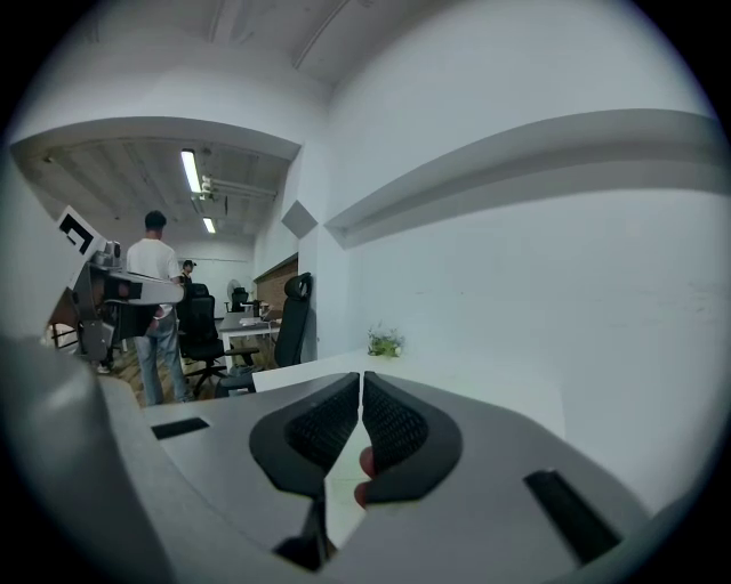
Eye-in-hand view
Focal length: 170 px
Could you work out the distance between point [415, 240] and point [452, 311] (m)?
=> 0.339 m
From where this photo was taken, how far away is point [452, 311] (m)?
=> 0.589 m
Distance between point [219, 252] and point [302, 291] please
Measure in m.
=> 5.797 m
nearer the camera? point [466, 270] or point [423, 303]
=> point [466, 270]
Point [415, 240] is how far from the camera (m)?
=> 0.717 m
